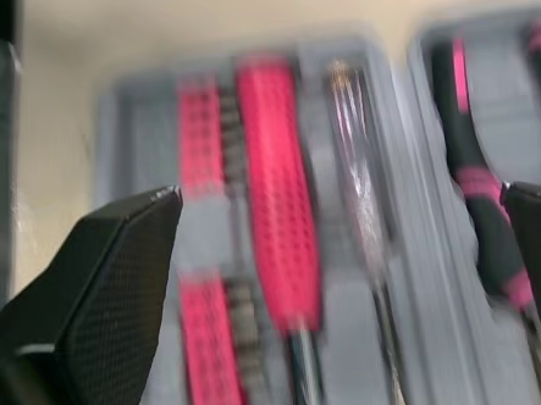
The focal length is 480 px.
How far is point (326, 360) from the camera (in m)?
0.16
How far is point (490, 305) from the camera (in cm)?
15.9
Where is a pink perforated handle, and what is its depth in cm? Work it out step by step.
Pixel: (281, 209)
Edges: (262, 63), (295, 328)
Span in pixels = sqrt((295 - 262)**2 + (328 - 63)**2) = 267 px
Real span ~ 10.5 cm
Depth = focal length * real span / span in pixels = 480 * 10.5 / 267 = 18.9 cm
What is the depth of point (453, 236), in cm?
16.7
